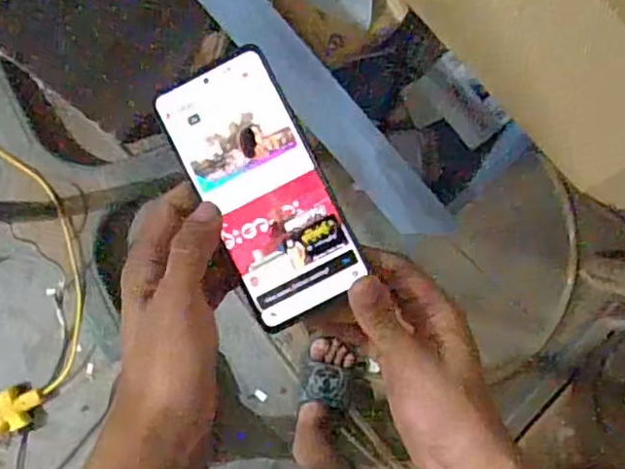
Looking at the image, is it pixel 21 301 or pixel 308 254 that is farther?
pixel 21 301

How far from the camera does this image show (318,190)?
400 millimetres

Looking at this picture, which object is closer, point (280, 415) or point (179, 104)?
point (179, 104)

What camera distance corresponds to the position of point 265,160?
400 mm

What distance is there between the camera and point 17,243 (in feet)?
4.27

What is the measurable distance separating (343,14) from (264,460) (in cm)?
104.2

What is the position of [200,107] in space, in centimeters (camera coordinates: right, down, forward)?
(-6.8, -7.7, 39.8)

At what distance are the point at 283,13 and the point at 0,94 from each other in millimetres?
891

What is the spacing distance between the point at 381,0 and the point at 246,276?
0.33 meters

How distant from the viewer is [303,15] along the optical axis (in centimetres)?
59.8

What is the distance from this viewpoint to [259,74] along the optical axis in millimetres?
399

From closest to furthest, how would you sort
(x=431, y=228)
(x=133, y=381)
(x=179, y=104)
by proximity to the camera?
(x=133, y=381)
(x=179, y=104)
(x=431, y=228)

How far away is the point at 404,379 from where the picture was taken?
390 mm

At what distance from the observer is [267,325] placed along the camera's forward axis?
0.40 meters

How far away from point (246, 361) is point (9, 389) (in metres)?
0.48

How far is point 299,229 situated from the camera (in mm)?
400

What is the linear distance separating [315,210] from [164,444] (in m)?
0.16

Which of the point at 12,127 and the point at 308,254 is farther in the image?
the point at 12,127

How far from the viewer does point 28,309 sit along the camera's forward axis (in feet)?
4.37

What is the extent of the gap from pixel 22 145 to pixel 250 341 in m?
0.60

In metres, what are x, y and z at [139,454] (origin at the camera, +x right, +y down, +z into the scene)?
(-0.090, 0.115, 0.341)

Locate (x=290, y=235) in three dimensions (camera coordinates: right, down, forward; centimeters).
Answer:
(-1.4, 0.1, 40.0)

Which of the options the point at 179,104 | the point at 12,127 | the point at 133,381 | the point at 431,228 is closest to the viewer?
the point at 133,381
